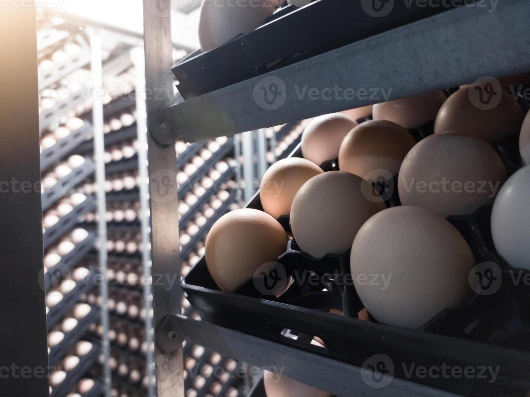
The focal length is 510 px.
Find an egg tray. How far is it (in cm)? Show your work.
Position in the image: (68, 222)
Endpoints: (43, 244), (94, 197)
Apparent size = √((94 − 43)² + (244 − 197)²) = 69 px
Physical size ≈ 21.5 cm
Distance = focal length × physical size / apparent size = 510 × 21.5 / 69 = 158.9 cm
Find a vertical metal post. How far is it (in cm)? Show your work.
Position in the image: (101, 193)
Endpoints: (91, 29), (107, 395)
Apparent size = √((107 − 91)² + (395 − 29)²) = 366 px
Physical size ≈ 111.5 cm
Distance = focal length × physical size / apparent size = 510 × 111.5 / 366 = 155.4 cm
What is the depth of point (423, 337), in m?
0.61
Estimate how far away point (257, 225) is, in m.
0.75
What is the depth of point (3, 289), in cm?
71.8
